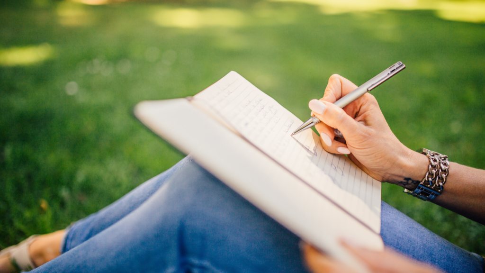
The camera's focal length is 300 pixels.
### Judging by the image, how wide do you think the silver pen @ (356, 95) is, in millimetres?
9 millimetres

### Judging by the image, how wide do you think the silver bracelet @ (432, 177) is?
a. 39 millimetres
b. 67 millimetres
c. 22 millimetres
c. 22 millimetres

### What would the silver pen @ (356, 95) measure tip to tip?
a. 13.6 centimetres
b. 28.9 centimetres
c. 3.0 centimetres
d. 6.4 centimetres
a. 13.6 centimetres

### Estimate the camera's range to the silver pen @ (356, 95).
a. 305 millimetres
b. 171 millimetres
a. 305 millimetres

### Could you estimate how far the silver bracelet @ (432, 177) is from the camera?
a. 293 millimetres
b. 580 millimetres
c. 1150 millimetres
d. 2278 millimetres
a. 293 millimetres

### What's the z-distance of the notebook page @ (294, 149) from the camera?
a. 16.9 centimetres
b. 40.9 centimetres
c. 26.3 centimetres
c. 26.3 centimetres

